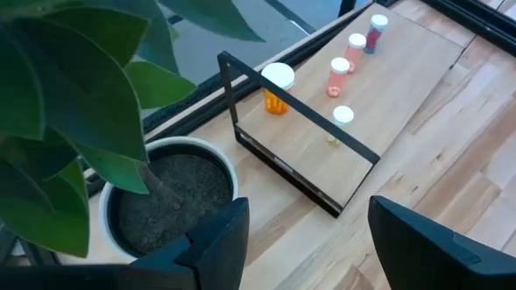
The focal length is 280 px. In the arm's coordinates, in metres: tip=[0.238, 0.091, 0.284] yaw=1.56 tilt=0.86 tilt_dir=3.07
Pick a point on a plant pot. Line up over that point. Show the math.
Plant pot: pixel (166, 189)
Where the gripper would land: (276, 285)
Error right in the image ≈ -0.108 m
Error up in the image ≈ 0.066 m
Image right, in the arm's axes = (cos(yaw), sin(yaw)) = (cos(1.56), sin(1.56)) = (0.011, 1.000)
Image up, in the arm's axes = (-sin(yaw), cos(yaw)) = (-1.000, 0.011)
Move = error right · image right + error up · image up = -0.108 · (0.011, 1.000) + 0.066 · (-1.000, 0.011) = (-0.067, -0.107) m
Target = tip + move = (0.238, 0.091) + (-0.067, -0.107) = (0.171, -0.016) m
Distance to move = √((-0.067)² + (-0.107)²) = 0.126 m
Lined up before moving (within 0.02 m)? 0.126 ≥ 0.02, so no
